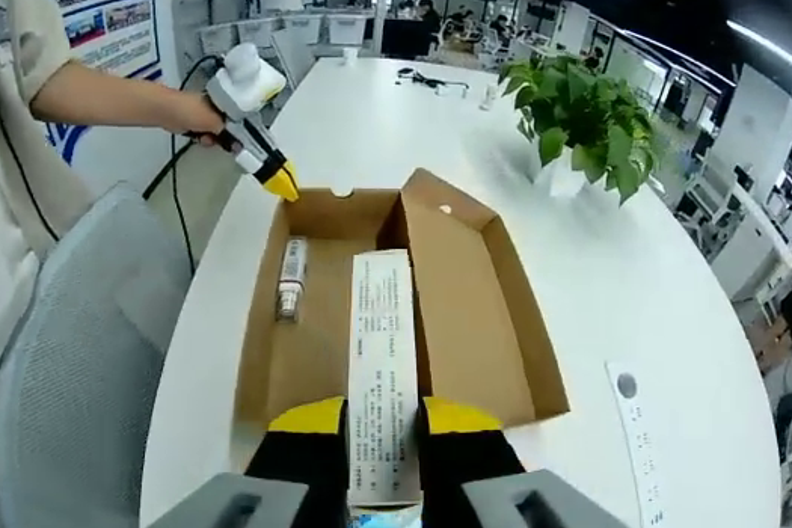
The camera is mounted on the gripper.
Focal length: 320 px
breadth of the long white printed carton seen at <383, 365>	27 millimetres.
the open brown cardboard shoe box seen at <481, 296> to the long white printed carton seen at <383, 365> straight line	278 millimetres.
